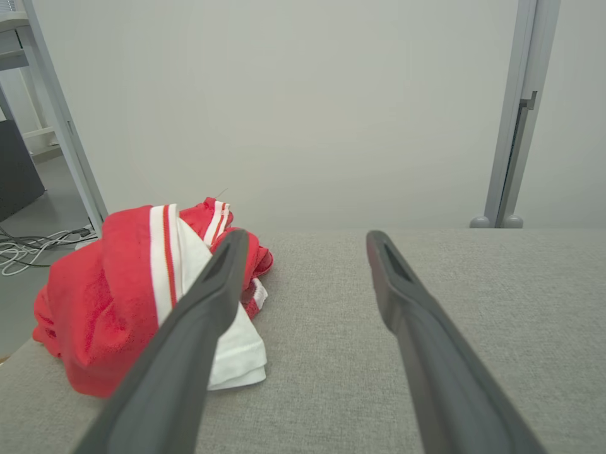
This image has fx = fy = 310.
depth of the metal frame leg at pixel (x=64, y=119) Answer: 77.8cm
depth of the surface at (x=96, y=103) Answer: 72.7cm
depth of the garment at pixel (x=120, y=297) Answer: 18.4cm
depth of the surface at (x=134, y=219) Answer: 21.2cm
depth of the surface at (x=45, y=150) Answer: 271.1cm
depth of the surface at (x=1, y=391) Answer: 26.5cm
